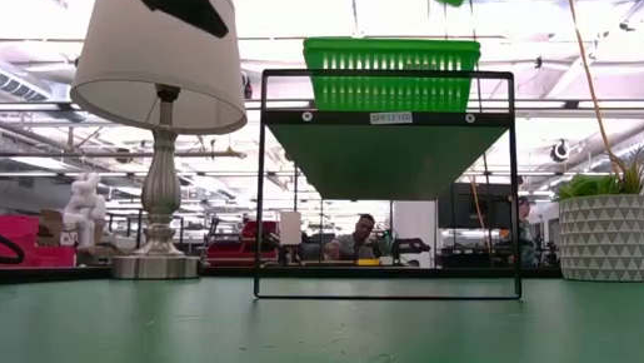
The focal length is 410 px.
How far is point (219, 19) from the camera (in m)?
0.368
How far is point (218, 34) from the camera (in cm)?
37.3
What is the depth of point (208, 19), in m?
0.365
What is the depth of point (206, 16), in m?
0.364
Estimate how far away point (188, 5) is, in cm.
35.4
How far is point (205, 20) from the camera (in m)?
0.364
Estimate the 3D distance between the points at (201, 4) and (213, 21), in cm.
1.6
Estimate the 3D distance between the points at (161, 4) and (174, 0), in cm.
3.2
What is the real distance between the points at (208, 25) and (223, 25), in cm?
1.3
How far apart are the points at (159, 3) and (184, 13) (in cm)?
3.6
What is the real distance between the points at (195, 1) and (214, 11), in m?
0.016
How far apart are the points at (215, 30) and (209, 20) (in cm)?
0.9
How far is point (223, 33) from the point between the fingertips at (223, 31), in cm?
0.3
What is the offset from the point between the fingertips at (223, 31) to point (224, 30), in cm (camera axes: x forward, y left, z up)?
-0.5, -0.3, -0.1
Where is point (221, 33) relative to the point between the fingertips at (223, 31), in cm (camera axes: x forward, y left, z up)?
-0.5, -0.1, -0.4
